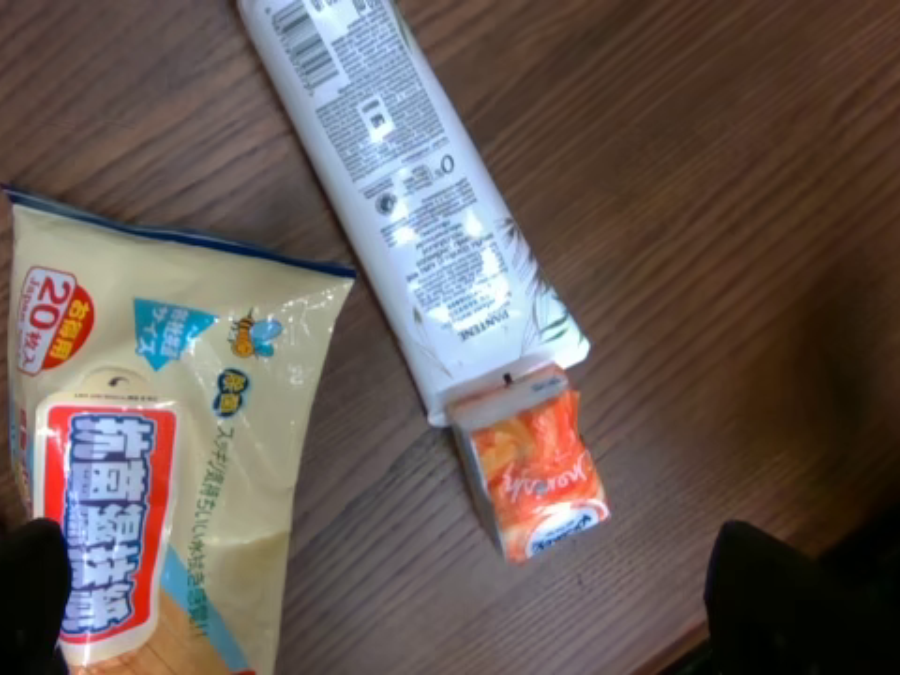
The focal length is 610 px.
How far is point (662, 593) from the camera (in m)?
0.31
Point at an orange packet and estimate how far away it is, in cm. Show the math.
Location: (527, 458)
Edge pixels: (508, 387), (556, 543)
Apparent size = √((556 − 508)² + (543 − 387)²) = 163 px
True size ≈ 7.1 cm
Depth = focal length × true size ÷ apparent size = 610 × 7.1 ÷ 163 = 26.6 cm
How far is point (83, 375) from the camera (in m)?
0.21
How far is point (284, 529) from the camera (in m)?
0.26
